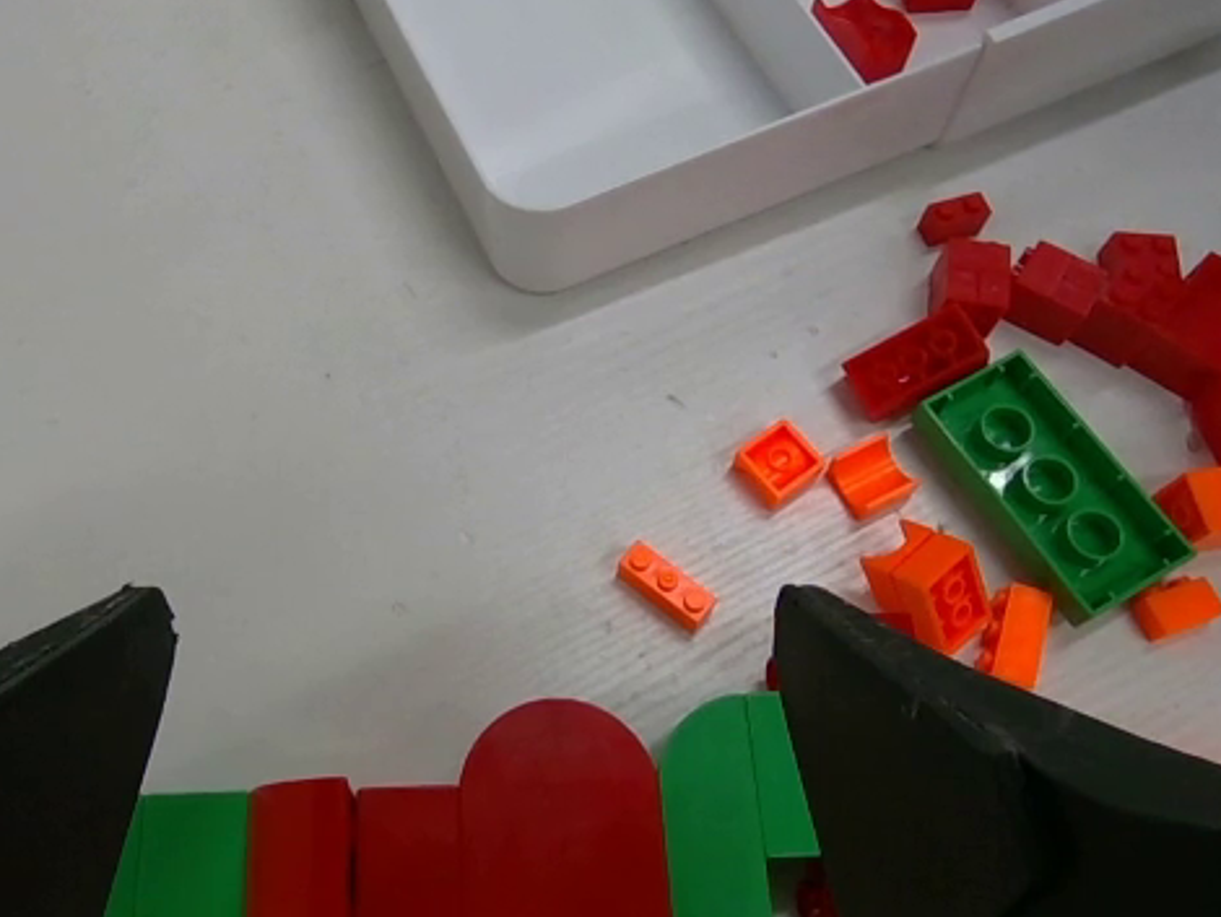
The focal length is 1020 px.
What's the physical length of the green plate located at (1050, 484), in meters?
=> approximately 0.063 meters
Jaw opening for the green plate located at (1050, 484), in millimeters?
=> approximately 33 millimeters
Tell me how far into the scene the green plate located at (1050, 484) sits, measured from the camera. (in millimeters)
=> approximately 247 millimeters
